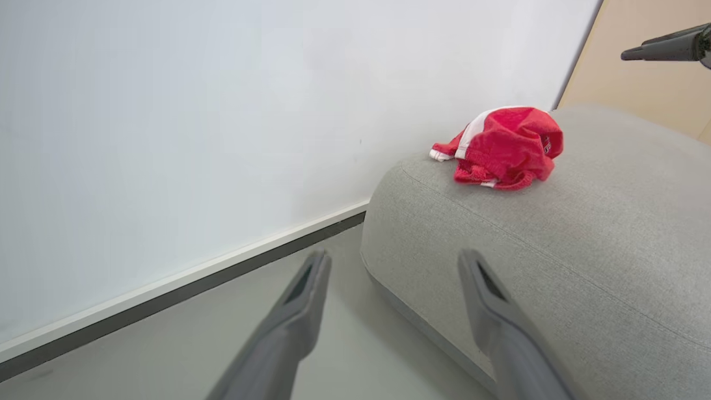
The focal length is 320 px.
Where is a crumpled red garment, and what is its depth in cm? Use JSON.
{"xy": [503, 149], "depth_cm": 43.8}
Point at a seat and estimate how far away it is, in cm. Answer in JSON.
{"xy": [555, 266], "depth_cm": 40.0}
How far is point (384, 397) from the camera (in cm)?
55.2
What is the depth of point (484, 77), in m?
0.998
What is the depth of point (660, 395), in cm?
34.1
